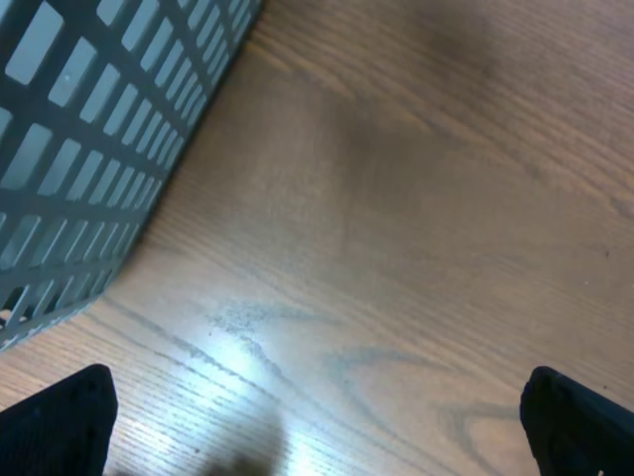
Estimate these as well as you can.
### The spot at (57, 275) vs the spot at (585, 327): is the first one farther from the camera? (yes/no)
no

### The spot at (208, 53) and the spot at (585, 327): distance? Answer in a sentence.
The real-world distance between the spot at (208, 53) and the spot at (585, 327) is approximately 14.9 in.

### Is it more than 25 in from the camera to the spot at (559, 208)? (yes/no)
no

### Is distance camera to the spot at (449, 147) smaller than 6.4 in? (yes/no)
no

